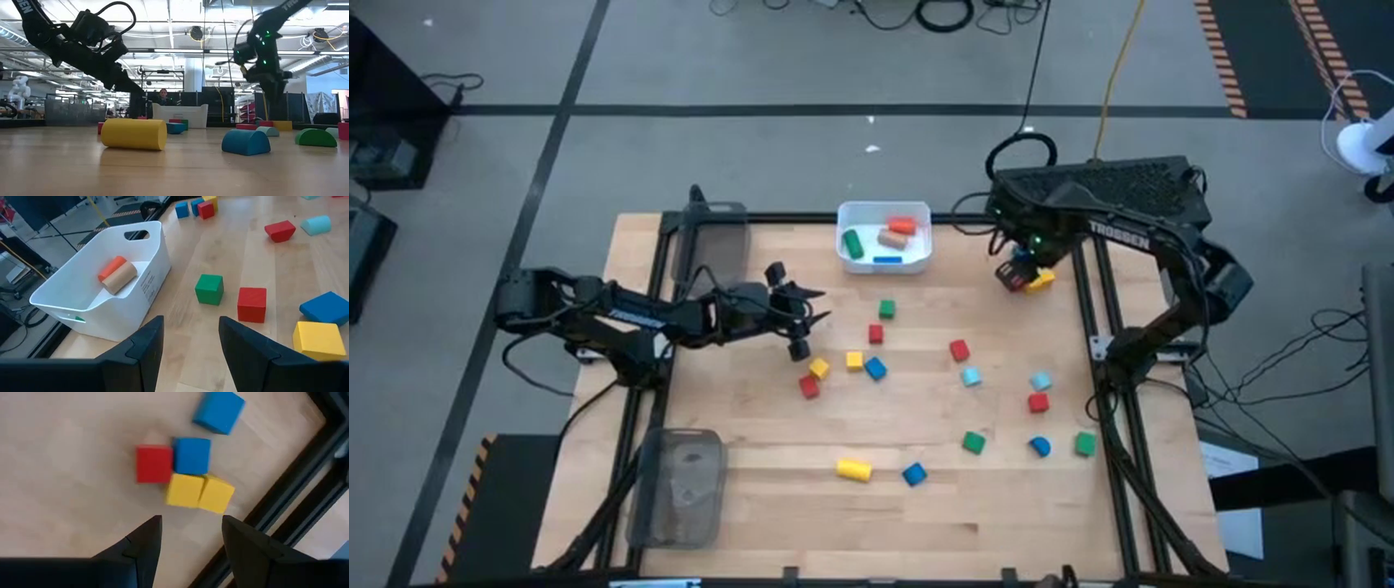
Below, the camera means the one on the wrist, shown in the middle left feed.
> How far is point [239, 344] from me, looking through this camera? Give it in m. No need to be exact. Answer in JSON.
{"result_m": 0.08}
> Point [49, 213] is how far from the camera? Give it in m. No need to be exact. Answer in JSON.
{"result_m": 4.21}
> Estimate how far from the lens point [273, 300] is. Give it in m. No need to be exact. Answer in JSON.
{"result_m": 0.22}
> Point [191, 348] closer than point [36, 272]? Answer in JSON.
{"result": true}
